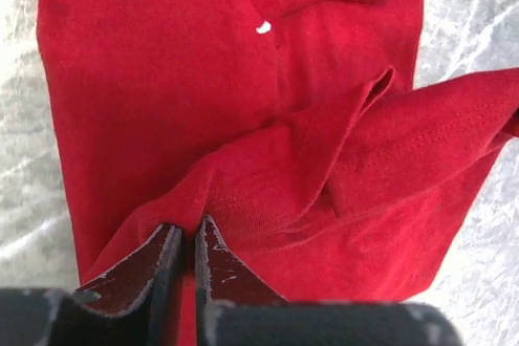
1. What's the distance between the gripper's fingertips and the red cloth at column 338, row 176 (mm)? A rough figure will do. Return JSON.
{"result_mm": 71}
